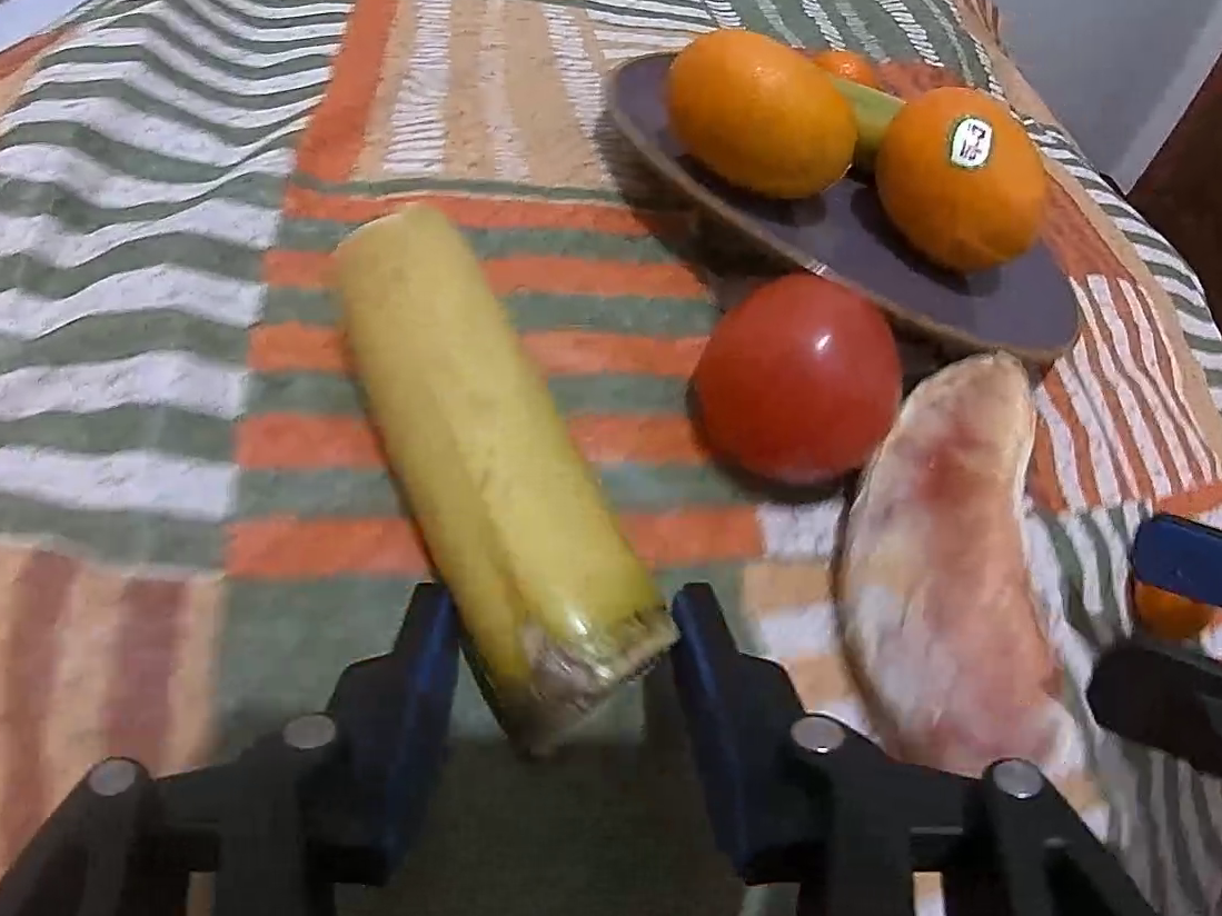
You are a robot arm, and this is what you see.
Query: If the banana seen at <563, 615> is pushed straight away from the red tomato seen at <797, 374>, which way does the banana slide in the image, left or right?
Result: left
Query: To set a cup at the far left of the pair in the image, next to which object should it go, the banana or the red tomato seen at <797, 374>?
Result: the banana
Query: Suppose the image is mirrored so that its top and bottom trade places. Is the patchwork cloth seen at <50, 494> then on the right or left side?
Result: left
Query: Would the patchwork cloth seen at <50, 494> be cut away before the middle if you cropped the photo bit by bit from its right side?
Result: no
